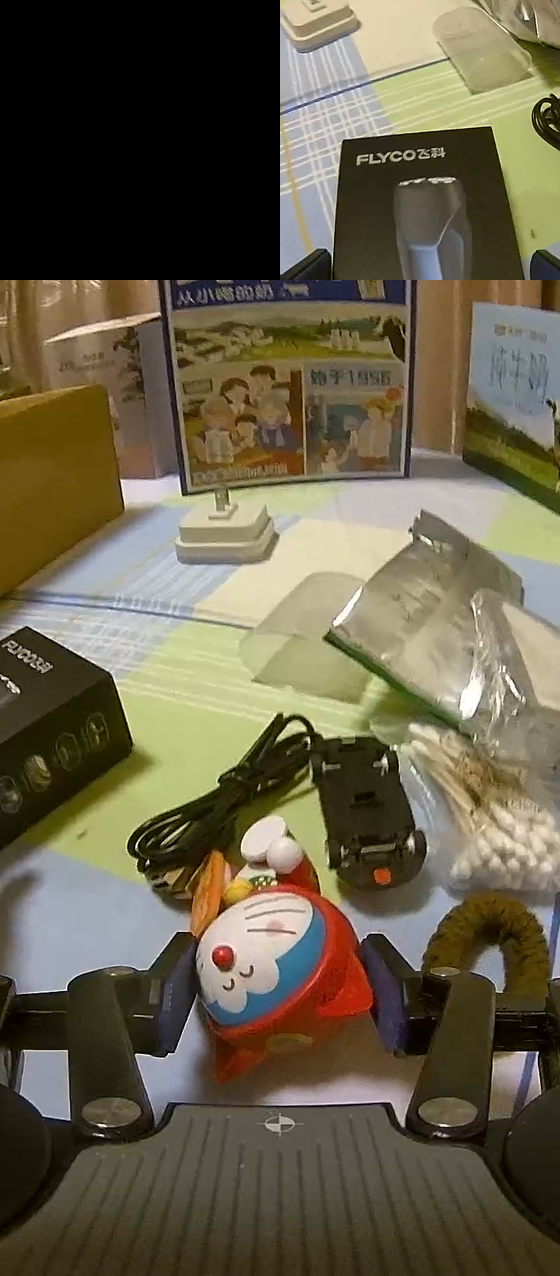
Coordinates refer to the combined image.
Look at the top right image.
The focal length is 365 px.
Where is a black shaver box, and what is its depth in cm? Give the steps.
Location: (428, 224)
Edge pixels: (334, 252), (515, 237)
Size in pixels = √((515 - 334)² + (252 - 237)²) = 182 px
Real size ≈ 7.3 cm
Depth = focal length · real size / size in pixels = 365 · 7.3 / 182 = 14.6 cm
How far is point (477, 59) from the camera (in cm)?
29.0
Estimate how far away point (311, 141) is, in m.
0.244
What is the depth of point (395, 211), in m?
0.148
